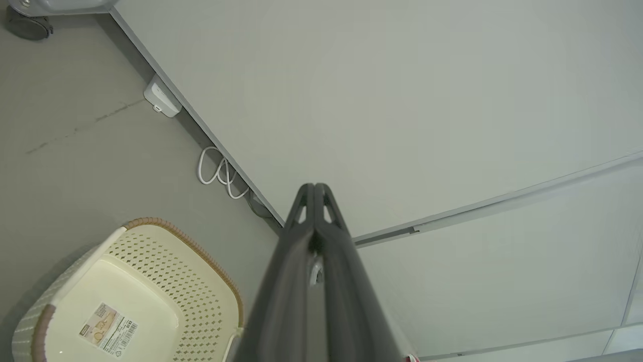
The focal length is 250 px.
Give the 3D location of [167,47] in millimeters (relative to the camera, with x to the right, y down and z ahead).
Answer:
(-366, -301, 575)

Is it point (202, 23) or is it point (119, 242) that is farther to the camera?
point (202, 23)

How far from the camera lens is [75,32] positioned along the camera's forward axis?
1.663 feet

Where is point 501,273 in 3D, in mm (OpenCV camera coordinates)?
(734, 405, 968)

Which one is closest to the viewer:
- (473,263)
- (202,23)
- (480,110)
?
(202,23)

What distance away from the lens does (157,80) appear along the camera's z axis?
2.097 feet

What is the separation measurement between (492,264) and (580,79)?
27.75 inches

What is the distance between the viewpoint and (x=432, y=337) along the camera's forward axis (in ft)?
4.330

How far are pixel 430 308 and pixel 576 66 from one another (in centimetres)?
108.8

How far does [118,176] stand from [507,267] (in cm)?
129.5

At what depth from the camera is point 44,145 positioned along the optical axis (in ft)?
1.308

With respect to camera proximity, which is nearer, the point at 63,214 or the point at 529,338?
the point at 63,214

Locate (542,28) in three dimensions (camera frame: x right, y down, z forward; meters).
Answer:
(0.478, -0.310, 0.501)

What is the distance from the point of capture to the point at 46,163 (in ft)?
1.294

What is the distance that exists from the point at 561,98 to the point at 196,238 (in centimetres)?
97.6

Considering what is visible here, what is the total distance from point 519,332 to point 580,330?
0.320 metres

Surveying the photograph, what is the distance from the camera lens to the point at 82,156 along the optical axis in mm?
449

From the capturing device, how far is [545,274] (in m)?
0.953

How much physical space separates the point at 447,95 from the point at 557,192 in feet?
1.678

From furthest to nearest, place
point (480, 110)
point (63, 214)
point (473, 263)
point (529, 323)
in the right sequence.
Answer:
point (529, 323), point (473, 263), point (480, 110), point (63, 214)

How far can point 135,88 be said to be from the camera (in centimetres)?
60.7

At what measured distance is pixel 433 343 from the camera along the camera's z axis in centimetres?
135.9

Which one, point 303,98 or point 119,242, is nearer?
point 119,242
